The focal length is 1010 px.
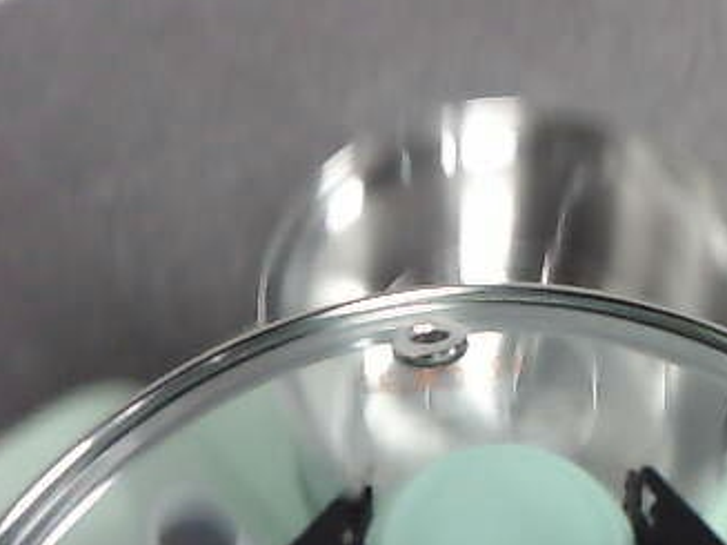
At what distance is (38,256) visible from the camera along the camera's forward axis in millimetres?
490

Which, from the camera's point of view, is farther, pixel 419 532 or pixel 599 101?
pixel 599 101

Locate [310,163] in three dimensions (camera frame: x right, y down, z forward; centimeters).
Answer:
(-2.6, -5.5, 51.4)

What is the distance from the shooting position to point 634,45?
21.73 inches

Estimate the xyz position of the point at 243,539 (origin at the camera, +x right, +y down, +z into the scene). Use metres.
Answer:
(-0.020, 0.045, 0.177)

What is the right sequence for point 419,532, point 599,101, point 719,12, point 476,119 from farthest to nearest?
point 719,12
point 599,101
point 476,119
point 419,532

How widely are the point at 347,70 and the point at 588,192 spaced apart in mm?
241

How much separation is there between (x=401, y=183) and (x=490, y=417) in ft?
0.53

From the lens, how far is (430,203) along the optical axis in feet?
1.12

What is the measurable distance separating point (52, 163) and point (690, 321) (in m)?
0.41

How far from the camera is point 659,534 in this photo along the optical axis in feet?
0.32

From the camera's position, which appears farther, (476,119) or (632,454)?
(476,119)

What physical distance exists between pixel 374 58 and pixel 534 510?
470mm

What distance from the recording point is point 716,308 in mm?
318

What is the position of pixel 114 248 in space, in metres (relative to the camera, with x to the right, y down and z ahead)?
(-0.114, -0.011, 0.490)

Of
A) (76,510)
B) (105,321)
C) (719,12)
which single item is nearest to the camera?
(76,510)

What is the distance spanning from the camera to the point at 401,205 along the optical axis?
339mm

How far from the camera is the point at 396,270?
34.2cm

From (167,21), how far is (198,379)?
0.44 meters

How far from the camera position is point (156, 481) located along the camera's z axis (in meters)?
0.17

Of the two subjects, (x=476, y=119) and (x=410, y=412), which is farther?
(x=476, y=119)

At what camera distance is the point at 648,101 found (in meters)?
0.53
